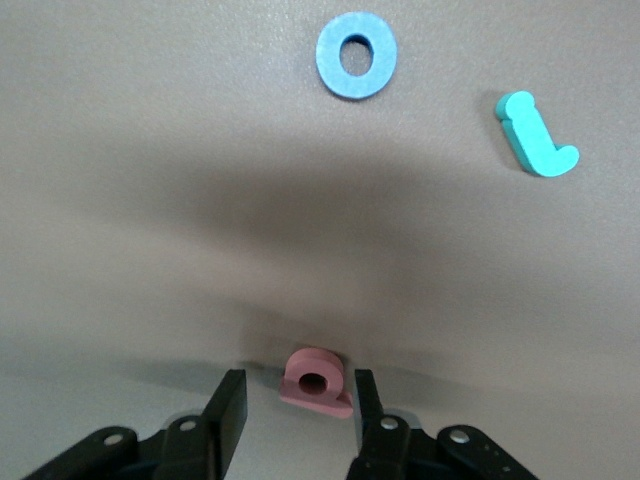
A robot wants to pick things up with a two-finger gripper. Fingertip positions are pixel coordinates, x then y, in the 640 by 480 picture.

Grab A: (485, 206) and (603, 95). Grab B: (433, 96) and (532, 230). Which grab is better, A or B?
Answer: A

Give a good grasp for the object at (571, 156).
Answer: [[487, 178], [571, 95]]

